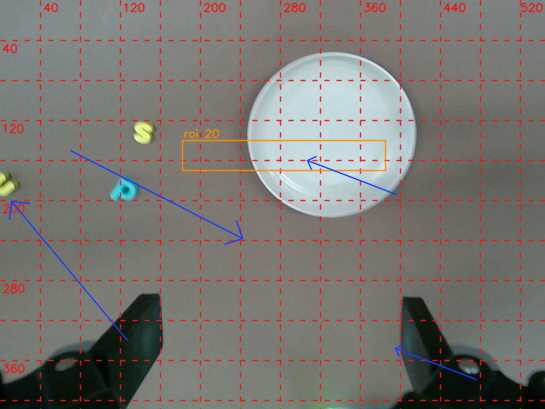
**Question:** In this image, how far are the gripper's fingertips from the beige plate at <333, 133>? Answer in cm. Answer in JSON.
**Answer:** {"answer_cm": 35.1}

